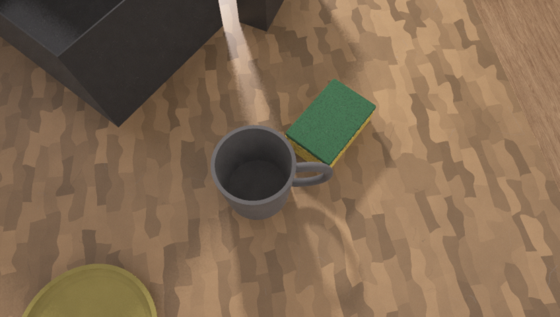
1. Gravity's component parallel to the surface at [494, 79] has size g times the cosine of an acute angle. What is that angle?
90°
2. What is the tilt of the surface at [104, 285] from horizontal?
0°
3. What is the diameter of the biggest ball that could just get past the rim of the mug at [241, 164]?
75 millimeters
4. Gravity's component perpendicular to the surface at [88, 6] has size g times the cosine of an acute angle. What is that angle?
0°
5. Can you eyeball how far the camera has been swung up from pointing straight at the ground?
22°
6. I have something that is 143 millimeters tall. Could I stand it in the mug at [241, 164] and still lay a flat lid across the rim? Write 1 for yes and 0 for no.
0
